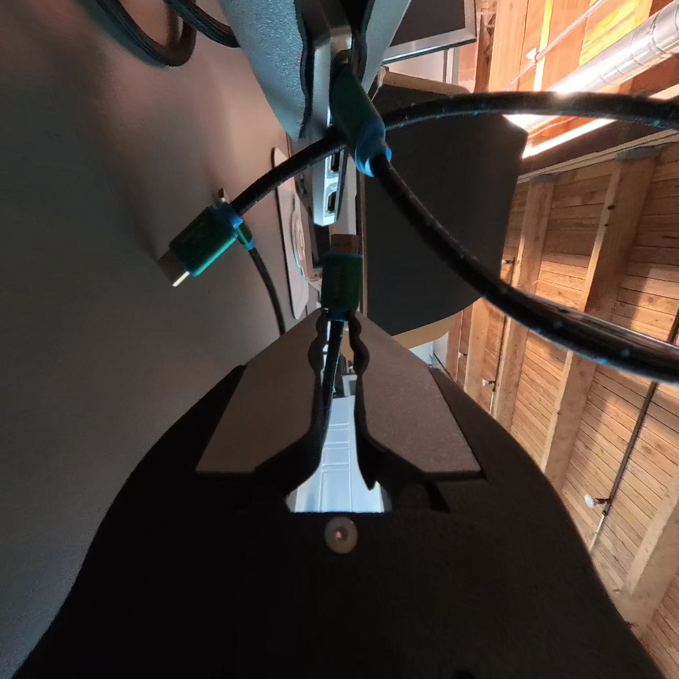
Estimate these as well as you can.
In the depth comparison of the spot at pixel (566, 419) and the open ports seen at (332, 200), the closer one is the open ports seen at (332, 200).
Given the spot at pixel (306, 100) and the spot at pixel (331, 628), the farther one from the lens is the spot at pixel (306, 100).
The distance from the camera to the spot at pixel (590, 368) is 311 cm.
